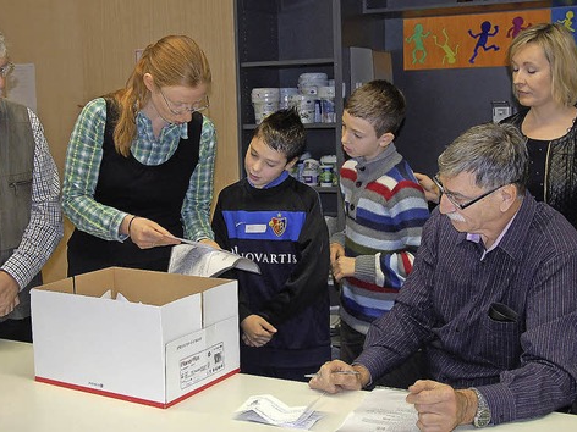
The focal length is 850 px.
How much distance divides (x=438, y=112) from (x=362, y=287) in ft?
5.63

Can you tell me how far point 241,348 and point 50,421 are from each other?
3.04 ft

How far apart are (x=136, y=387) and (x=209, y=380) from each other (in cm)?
18

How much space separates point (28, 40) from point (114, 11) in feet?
1.97

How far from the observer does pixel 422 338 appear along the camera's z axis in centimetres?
207

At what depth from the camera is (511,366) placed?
75.7 inches

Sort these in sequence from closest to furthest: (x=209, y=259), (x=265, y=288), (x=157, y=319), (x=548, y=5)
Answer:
(x=157, y=319)
(x=209, y=259)
(x=265, y=288)
(x=548, y=5)

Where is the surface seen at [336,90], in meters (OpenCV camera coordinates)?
(0.21, -0.55, 3.74)

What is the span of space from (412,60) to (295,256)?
185 centimetres

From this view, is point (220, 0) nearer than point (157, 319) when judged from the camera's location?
No

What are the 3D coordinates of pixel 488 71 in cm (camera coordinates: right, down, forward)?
(92, -67, 398)

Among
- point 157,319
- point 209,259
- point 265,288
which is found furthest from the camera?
point 265,288

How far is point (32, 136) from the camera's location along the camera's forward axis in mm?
2375

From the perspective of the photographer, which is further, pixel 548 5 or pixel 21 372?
pixel 548 5

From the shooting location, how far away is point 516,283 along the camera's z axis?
6.23ft

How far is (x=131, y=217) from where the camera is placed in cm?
238

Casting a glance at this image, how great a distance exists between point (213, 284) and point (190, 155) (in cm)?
65

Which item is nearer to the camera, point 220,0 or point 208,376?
point 208,376

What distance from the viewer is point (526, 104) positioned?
268 centimetres

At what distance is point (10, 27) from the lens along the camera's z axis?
14.4 ft

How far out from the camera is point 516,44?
2712 mm

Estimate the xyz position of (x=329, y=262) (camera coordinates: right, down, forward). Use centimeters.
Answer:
(13, 14, 262)

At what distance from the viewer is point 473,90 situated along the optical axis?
402 cm
